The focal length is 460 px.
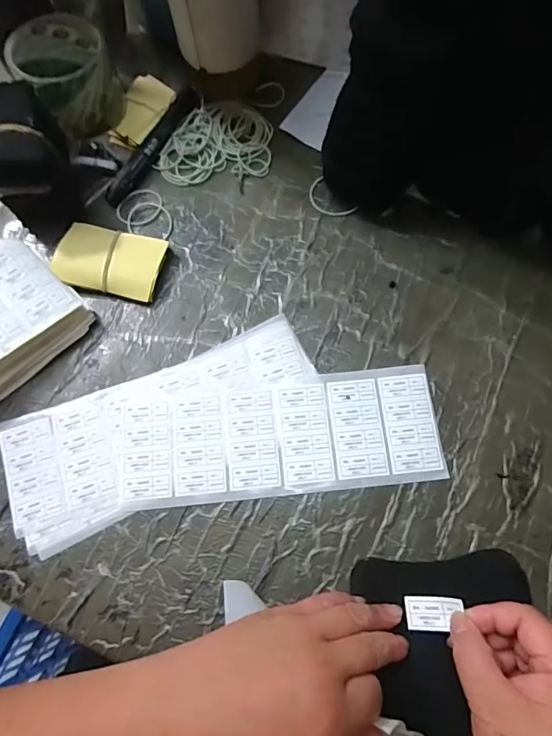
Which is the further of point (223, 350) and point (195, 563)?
point (223, 350)

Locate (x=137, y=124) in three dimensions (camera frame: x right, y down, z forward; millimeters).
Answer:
(-137, -242, 467)

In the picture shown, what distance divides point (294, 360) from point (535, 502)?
0.219 metres

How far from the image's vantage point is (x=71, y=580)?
33.9 centimetres

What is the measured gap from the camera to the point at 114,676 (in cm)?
24.5

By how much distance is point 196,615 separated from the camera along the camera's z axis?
1.078ft

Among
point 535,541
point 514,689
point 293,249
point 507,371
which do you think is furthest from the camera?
point 293,249

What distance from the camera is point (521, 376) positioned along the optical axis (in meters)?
0.378

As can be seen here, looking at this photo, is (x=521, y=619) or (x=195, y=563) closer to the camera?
(x=521, y=619)

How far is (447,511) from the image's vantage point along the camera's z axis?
345mm

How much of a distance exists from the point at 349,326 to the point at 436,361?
0.260 feet

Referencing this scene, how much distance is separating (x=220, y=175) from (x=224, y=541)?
340 mm

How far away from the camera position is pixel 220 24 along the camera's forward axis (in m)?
0.425

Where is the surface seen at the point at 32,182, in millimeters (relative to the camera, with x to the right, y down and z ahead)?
(-199, -152, 385)

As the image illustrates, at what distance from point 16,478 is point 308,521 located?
0.765 ft

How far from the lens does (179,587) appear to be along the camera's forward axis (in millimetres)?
335

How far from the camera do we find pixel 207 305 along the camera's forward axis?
415 mm

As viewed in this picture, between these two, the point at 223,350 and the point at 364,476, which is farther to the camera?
the point at 223,350

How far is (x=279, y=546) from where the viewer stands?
1.124ft

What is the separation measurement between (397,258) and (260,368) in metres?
0.162

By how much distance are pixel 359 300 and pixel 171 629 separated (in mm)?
301

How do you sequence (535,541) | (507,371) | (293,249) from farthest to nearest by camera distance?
1. (293,249)
2. (507,371)
3. (535,541)

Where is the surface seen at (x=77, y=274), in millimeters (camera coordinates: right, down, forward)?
(-176, -83, 415)
